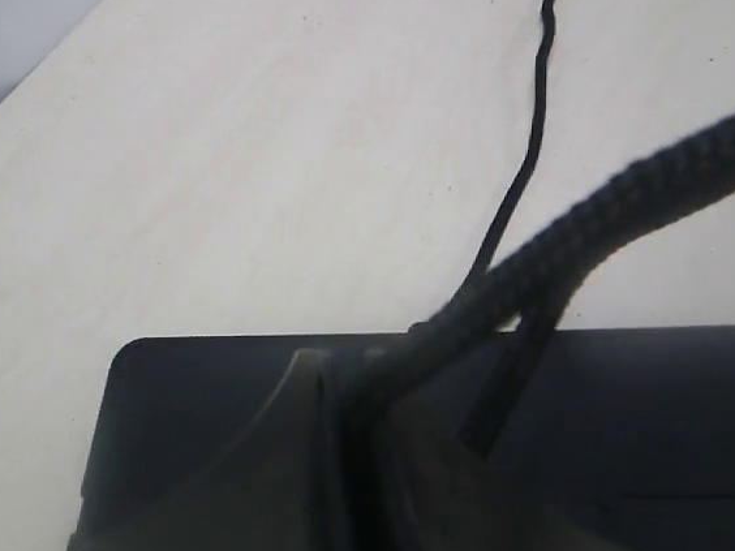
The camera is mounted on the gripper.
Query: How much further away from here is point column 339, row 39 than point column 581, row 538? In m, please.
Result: It's 0.375 m farther away.
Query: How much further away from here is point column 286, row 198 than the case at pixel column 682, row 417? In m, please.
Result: It's 0.147 m farther away.
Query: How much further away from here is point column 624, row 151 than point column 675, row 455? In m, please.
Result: It's 0.138 m farther away.
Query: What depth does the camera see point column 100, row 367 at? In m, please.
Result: Approximately 0.334 m.
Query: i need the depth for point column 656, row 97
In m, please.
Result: It's 0.375 m away.
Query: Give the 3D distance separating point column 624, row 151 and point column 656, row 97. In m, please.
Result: approx 0.045 m
